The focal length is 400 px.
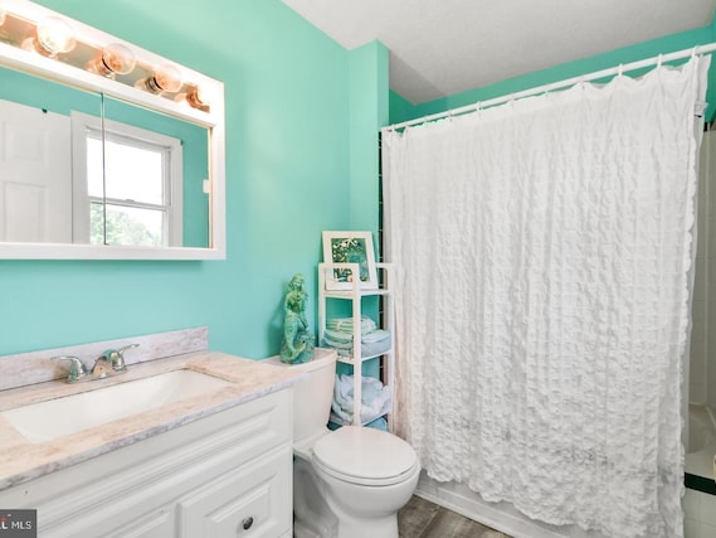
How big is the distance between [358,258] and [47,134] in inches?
56.6

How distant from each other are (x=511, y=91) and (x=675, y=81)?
1.34m

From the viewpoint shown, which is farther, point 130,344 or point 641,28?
point 641,28

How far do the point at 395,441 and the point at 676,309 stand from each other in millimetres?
1231

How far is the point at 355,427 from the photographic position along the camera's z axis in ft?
6.17

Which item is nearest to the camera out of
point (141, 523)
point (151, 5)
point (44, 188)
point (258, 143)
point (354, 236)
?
point (141, 523)

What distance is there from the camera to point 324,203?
2.25 meters

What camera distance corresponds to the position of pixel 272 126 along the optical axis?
194cm

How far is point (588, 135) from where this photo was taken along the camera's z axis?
5.59 ft

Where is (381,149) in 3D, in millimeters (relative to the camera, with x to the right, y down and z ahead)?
(140, -705, 2367)

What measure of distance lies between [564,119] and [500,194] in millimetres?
405

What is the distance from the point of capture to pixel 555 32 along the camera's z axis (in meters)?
2.22

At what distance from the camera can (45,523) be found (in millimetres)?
808

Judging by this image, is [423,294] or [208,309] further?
[423,294]

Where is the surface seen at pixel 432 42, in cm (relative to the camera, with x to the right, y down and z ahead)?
(43, -131, 233)

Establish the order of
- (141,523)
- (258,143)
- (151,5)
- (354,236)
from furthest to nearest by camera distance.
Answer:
(354,236) > (258,143) > (151,5) > (141,523)

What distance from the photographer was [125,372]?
1.34m

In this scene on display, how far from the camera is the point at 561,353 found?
1.75 m

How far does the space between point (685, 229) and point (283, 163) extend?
1.71 m

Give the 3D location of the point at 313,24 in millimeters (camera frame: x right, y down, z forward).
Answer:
(-241, -1327, 2178)

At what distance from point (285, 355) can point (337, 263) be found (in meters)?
0.56

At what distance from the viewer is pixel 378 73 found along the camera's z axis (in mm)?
2340
